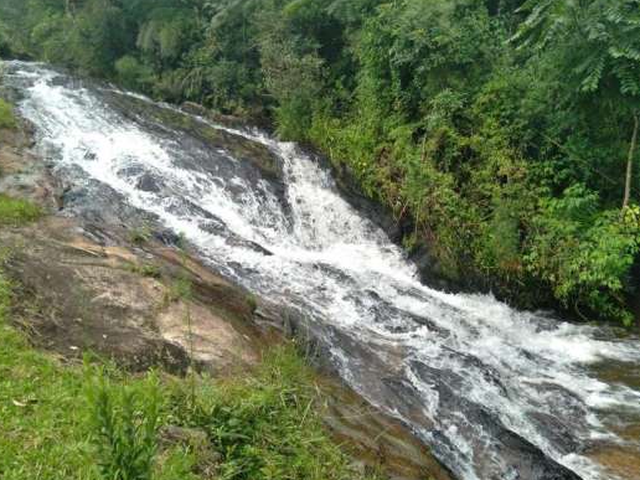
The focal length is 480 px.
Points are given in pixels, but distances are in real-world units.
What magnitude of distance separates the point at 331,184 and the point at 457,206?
3.72 metres

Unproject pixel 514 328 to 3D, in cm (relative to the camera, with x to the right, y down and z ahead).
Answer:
(355, 161, 880)

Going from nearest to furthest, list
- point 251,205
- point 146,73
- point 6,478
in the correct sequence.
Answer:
1. point 6,478
2. point 251,205
3. point 146,73

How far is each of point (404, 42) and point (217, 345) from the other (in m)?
8.71

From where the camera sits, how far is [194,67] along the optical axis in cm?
1960

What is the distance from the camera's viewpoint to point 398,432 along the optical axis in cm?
523

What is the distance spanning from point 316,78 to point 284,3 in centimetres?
372

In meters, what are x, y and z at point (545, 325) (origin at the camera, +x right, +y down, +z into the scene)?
(4.18, 1.59, 8.93)

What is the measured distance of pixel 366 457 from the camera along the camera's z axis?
4401 mm

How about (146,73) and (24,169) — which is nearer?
(24,169)

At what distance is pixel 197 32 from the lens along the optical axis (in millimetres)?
20704

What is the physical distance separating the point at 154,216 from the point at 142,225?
2.09 feet

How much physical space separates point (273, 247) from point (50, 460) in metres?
7.75

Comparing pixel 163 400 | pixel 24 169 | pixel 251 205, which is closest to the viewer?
pixel 163 400

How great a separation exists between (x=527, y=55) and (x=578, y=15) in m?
3.43

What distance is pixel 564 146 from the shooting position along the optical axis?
9.33 m

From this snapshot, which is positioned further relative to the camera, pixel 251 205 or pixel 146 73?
pixel 146 73

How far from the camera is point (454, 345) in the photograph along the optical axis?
787 centimetres

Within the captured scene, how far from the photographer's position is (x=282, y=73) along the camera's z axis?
14.0 metres

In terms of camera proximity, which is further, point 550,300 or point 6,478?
point 550,300

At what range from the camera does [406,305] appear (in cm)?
902

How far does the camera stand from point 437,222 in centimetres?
1012

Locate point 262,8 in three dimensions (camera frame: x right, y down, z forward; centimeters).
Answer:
(-200, -802, 1682)
